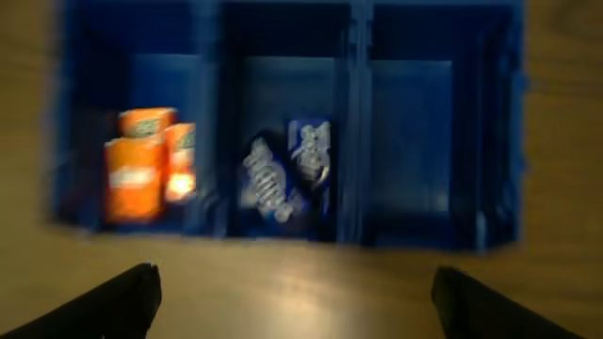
Question: How far away from the viewer does the point at (101, 43) sit (centimeters)?
Answer: 21.7 cm

Question: How do the point at (38, 15) and the point at (491, 298) compare, which is closer to the camera?
Answer: The point at (491, 298)

Question: From where this photo was taken, how far away is the point at (497, 175) (centimeters)?
Answer: 20.2 cm

